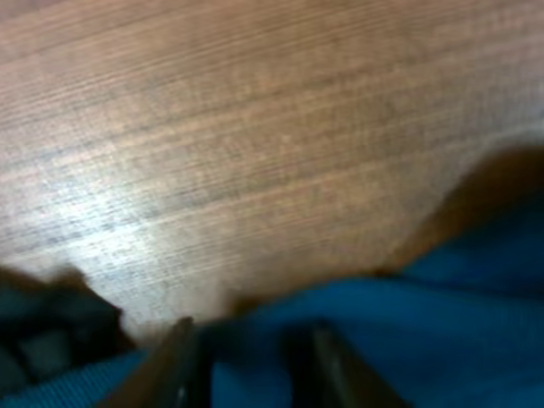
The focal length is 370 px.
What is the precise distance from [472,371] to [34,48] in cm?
16.7

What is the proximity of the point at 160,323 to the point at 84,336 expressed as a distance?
0.073ft

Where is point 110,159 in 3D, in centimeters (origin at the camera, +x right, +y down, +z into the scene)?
(-5.2, -1.4, 11.6)

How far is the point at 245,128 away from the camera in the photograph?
4.53 inches

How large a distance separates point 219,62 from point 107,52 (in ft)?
0.12

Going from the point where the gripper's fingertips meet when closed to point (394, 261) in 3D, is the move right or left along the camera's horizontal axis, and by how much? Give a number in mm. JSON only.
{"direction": "right", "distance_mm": 43}

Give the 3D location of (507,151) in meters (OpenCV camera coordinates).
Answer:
(0.072, -0.016, 0.114)

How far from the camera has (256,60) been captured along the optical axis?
0.376 ft

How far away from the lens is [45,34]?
116mm

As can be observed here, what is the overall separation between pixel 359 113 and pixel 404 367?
0.08 metres

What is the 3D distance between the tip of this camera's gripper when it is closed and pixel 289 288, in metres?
0.02

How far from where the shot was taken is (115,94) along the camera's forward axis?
0.12m

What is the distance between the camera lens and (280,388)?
10.3 centimetres

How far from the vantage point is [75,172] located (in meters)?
0.12

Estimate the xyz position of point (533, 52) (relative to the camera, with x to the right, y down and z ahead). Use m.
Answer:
(0.079, -0.046, 0.113)

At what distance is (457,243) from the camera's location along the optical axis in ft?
0.36

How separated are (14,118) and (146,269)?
0.07 metres

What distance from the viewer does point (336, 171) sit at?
11.5 cm

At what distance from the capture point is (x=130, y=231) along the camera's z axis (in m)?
0.12

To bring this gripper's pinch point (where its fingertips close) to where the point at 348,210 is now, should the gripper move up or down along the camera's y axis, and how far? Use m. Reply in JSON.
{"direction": "up", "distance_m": 0.032}

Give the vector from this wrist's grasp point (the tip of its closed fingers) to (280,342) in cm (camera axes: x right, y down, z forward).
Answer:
(0.7, 0.6, 1.1)

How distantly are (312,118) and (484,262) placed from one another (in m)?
0.07
